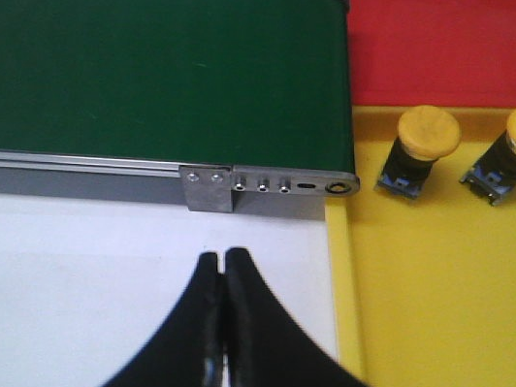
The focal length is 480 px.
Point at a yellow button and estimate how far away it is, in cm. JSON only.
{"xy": [429, 130], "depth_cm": 30.0}
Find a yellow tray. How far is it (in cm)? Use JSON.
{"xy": [433, 273], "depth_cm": 33.2}
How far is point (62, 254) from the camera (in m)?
0.348
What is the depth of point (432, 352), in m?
0.307
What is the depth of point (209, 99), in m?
0.324
